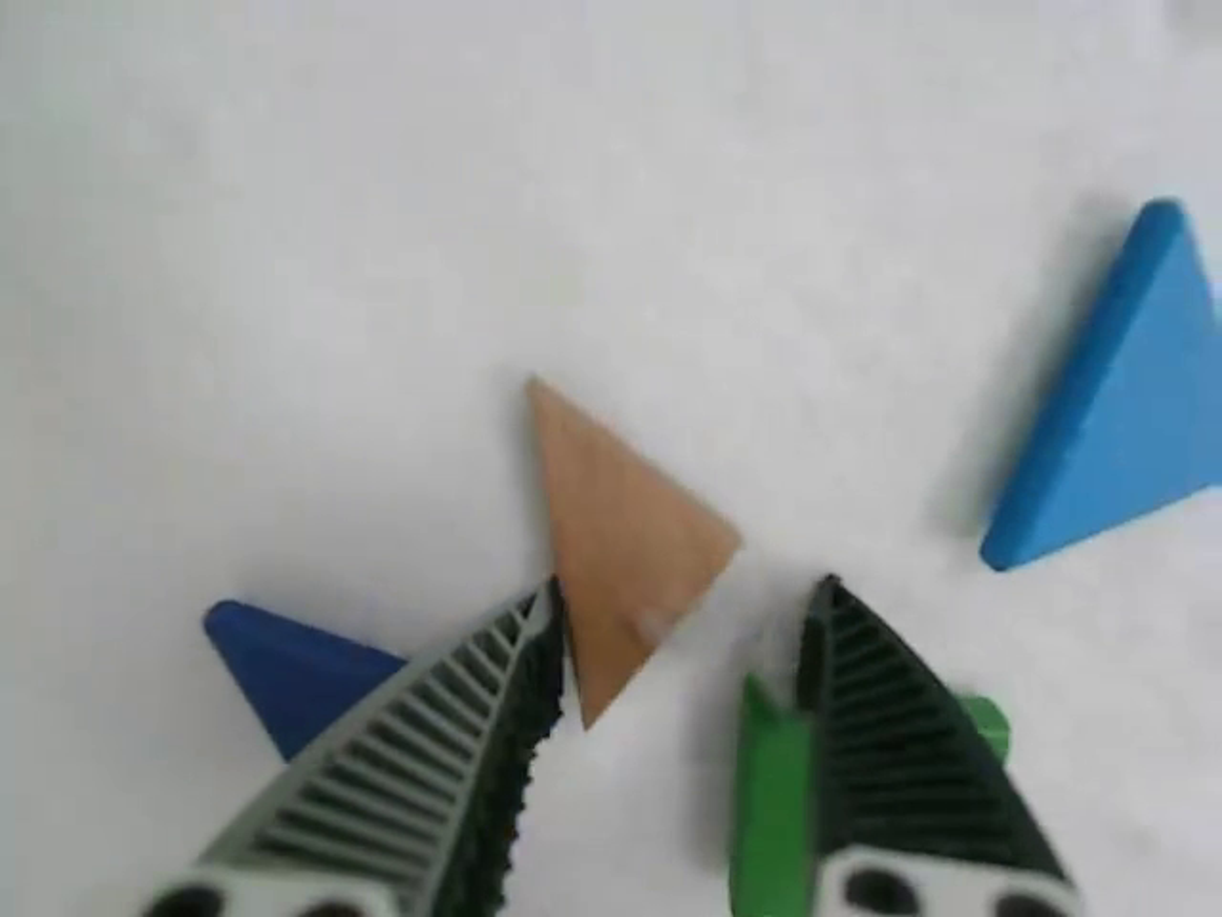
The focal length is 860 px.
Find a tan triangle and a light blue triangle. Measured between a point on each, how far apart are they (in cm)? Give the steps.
Tan triangle: at (621, 545), depth ~ 12.3 cm
Light blue triangle: at (1127, 409), depth ~ 10.9 cm
Difference across the image ~ 6.6 cm
Depth difference = 12.3 - 10.9 = 1.4 cm
Total distance = sqrt(difference across the image**2 + depth difference**2) = sqrt(6.6**2 + 1.4**2) = 6.7 cm
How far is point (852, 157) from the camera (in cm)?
11.0
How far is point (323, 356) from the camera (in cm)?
12.2
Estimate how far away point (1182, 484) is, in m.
0.111
